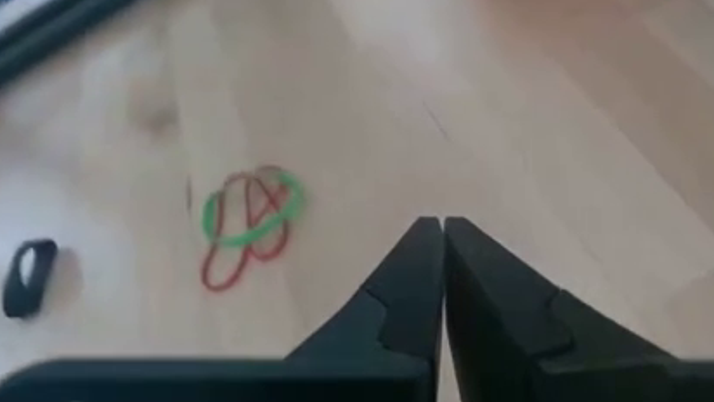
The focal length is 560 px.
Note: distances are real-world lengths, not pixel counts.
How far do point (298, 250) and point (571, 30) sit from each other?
0.651 feet

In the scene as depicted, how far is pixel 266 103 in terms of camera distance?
394 mm

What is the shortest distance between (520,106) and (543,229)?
0.076 meters

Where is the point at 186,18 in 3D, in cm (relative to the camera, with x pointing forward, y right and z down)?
(50.1, -15.2, -16.4)

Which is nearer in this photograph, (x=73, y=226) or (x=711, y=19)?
(x=711, y=19)

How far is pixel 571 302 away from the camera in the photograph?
0.071 metres

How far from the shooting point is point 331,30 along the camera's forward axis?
404 mm

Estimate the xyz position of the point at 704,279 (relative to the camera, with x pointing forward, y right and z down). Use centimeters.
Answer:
(22.0, 14.0, 3.2)

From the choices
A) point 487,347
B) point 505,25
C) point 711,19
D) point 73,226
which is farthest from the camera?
point 73,226

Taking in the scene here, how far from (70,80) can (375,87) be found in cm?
33.3

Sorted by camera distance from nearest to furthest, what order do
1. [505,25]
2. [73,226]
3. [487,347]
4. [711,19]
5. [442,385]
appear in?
[487,347], [442,385], [711,19], [505,25], [73,226]

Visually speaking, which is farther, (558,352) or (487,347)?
(487,347)

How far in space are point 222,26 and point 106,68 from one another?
12.7 centimetres

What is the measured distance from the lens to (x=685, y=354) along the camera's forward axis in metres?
0.212

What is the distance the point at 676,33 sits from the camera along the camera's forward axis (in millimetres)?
279

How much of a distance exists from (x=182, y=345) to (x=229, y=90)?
0.189 m

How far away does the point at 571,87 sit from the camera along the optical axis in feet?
0.956

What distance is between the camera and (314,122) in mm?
363

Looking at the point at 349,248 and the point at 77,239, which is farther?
the point at 77,239

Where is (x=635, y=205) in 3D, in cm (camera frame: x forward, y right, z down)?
(24.7, 12.5, 0.2)

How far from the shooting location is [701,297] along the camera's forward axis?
8.58 inches

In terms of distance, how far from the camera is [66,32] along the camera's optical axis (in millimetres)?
565

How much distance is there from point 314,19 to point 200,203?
6.33 inches
